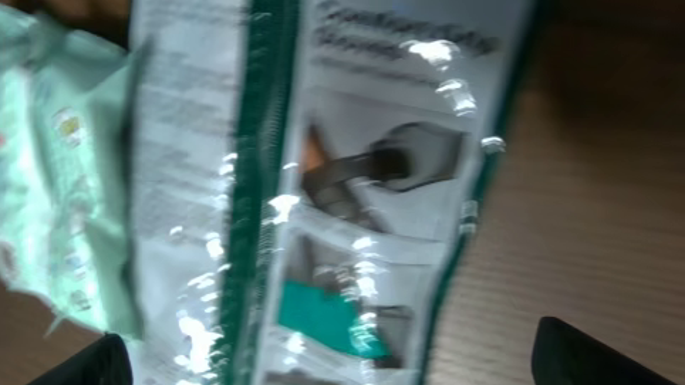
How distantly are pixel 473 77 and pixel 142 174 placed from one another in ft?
0.390

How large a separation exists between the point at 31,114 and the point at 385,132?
125mm

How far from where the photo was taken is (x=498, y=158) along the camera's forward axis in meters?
0.144

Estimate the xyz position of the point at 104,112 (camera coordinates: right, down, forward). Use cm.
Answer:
(-8.2, -2.7, 15.4)

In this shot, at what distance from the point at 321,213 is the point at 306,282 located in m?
0.026

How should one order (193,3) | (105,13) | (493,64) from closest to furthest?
(493,64) → (193,3) → (105,13)

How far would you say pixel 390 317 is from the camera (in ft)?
0.495

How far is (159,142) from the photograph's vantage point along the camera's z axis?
0.162 m

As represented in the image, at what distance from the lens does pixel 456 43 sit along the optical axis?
0.126 meters

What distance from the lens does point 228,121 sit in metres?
0.151

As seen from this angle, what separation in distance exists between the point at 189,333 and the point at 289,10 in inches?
4.92

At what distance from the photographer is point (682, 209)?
13.3 centimetres

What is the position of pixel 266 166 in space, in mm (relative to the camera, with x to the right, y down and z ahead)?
(-25, -8, 151)

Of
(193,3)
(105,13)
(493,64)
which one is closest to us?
(493,64)

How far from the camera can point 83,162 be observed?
0.519 feet

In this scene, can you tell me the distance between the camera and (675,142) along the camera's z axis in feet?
0.426

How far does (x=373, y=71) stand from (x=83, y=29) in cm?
12.4

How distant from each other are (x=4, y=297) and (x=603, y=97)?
0.923ft

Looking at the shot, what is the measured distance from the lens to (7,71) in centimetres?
15.8

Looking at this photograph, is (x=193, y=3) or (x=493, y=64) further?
(x=193, y=3)

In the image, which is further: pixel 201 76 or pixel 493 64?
pixel 201 76

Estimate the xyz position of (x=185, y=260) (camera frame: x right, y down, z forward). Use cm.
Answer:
(-5.9, 2.6, 17.1)

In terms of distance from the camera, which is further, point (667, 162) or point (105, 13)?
point (105, 13)
